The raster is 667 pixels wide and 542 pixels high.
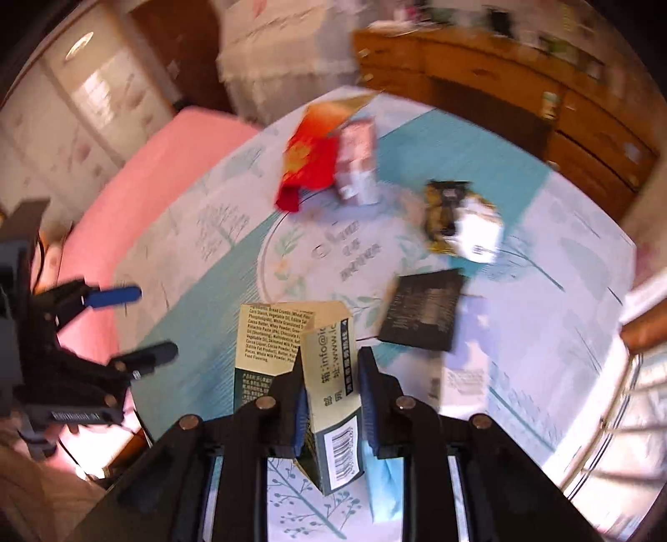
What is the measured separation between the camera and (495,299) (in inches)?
7.83

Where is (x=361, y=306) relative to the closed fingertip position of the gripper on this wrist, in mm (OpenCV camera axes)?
(24, -19, 102)

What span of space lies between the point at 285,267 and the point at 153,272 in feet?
0.82

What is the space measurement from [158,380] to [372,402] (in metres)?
0.30

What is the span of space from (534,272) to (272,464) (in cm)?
31.1

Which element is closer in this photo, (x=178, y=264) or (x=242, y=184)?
(x=178, y=264)

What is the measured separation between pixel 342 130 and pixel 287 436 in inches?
12.39

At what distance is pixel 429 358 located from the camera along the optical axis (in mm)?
196

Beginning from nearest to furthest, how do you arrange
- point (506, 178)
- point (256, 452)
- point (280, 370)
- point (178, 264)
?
point (256, 452) → point (280, 370) → point (506, 178) → point (178, 264)

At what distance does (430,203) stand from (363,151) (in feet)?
0.31

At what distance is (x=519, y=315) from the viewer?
0.612ft

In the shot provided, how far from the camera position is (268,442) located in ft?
0.21

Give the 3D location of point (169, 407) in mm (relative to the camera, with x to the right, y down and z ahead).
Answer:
(-198, 144, 234)

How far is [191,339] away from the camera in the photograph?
0.868 feet

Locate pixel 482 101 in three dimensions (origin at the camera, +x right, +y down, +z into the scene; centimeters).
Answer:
(48.5, -60.9, 55.8)

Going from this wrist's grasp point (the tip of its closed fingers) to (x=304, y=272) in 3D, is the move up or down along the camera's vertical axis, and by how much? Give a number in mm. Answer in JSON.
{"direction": "up", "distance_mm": 52}

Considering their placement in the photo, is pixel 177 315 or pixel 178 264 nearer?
pixel 177 315

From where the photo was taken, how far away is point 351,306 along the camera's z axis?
234mm

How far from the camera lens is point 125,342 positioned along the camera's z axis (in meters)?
0.30

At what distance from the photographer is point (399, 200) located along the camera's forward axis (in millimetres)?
271

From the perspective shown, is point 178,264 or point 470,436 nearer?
point 470,436

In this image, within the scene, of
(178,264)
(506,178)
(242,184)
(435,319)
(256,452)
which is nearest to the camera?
(256,452)

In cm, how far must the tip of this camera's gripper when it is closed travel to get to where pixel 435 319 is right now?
8.0

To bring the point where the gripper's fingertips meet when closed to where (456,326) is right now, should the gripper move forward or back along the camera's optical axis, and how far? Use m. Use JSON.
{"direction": "forward", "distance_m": 0.025}

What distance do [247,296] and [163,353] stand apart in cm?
13.3

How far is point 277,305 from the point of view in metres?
0.14

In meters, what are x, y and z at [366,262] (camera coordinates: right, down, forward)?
(0.032, -0.025, 0.249)
